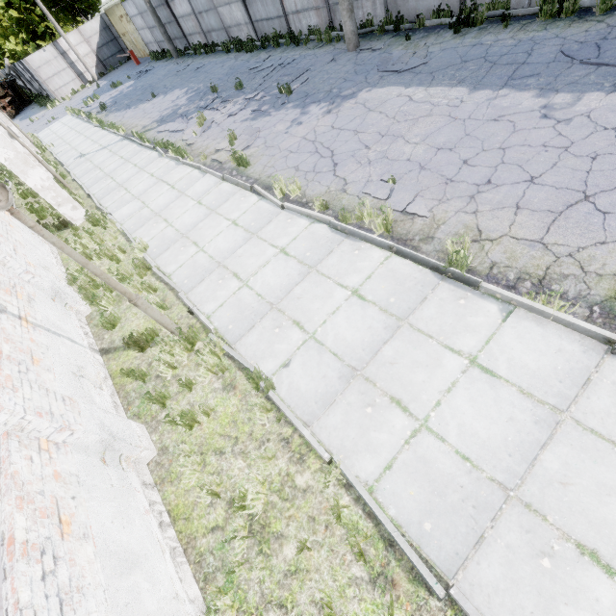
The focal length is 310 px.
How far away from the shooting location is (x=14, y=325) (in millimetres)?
4605

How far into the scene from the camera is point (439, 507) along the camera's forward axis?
3.12 metres

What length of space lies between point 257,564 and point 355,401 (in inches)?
81.2

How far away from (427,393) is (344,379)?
3.48ft

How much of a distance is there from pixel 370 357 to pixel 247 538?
8.36 ft

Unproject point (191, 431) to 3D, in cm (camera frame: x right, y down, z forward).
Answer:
(-173, 183, 455)

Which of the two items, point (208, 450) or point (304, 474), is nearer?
point (304, 474)

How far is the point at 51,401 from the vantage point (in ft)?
11.7

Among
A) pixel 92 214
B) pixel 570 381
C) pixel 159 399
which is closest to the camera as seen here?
pixel 570 381

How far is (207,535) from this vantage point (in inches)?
145

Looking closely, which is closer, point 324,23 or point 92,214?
point 92,214

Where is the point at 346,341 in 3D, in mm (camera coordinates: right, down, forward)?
(577, 492, 4562)

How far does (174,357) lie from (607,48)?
1082 cm

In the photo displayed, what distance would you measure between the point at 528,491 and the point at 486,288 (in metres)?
2.39

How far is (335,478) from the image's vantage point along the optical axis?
3.56 metres

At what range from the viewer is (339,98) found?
31.4 feet

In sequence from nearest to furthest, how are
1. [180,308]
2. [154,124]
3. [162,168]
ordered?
[180,308] < [162,168] < [154,124]

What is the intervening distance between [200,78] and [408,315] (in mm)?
19652

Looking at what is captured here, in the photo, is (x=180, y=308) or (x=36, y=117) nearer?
(x=180, y=308)

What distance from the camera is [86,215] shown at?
9.72 m

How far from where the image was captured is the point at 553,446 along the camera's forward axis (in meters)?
3.10

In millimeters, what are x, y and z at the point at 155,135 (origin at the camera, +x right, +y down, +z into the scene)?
(-6845, -7752, 13820)

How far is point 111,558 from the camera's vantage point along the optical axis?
2834 millimetres
